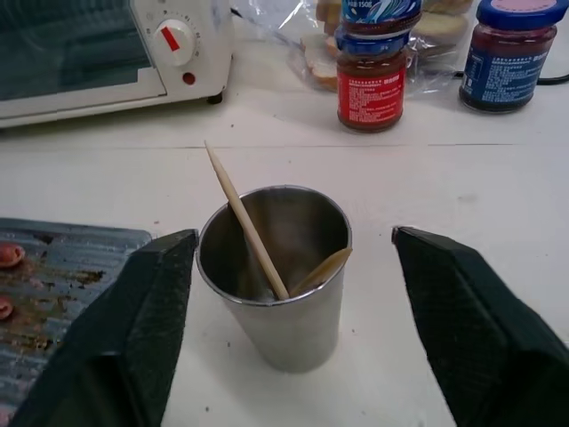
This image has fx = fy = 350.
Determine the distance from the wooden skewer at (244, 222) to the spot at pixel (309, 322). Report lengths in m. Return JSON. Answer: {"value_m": 0.052}
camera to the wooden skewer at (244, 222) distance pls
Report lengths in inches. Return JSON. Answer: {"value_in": 6.3}
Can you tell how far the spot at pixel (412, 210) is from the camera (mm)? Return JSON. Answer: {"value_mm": 267}
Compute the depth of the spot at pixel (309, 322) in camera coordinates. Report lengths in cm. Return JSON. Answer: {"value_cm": 15.2}
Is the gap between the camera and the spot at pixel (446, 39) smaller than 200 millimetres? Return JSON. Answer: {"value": false}
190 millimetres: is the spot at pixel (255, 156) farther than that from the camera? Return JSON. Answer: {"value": true}
